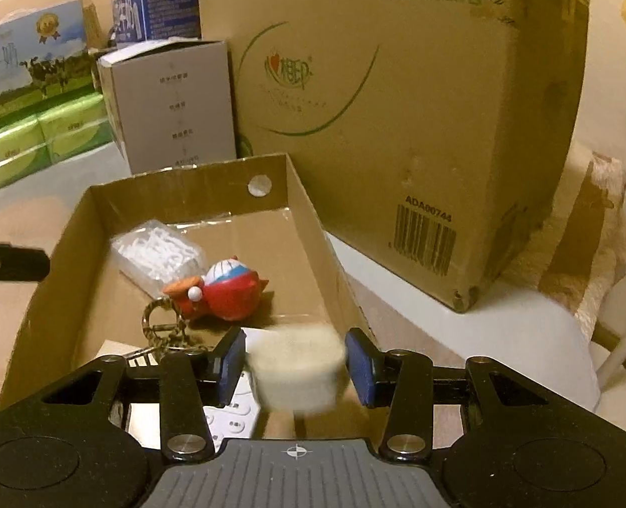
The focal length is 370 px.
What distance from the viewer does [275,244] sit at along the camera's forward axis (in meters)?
0.35

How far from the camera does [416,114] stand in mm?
231

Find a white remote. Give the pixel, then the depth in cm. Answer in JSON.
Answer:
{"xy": [232, 421], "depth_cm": 19.4}

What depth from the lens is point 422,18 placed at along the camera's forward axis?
19.1 cm

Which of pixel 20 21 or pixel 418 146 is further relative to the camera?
pixel 20 21

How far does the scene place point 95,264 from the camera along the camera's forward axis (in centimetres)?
31.2

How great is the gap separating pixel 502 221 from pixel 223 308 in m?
0.21

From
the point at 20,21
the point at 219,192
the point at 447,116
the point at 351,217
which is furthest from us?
the point at 20,21

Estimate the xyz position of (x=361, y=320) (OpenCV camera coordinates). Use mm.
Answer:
(25, 34, 191)

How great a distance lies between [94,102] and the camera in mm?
545

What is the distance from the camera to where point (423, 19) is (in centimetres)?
19.0

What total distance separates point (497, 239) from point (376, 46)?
0.16 metres

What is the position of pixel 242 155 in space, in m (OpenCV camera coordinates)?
(-0.085, -0.121, 0.444)

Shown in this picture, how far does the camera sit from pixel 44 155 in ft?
1.71

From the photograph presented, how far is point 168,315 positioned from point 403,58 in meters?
0.26

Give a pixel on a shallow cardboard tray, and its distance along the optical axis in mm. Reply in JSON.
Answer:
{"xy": [187, 186], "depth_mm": 356}

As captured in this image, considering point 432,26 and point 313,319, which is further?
point 313,319

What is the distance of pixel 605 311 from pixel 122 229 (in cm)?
101.3

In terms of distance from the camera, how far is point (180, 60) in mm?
336

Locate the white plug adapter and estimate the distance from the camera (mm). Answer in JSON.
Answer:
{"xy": [297, 373], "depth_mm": 115}
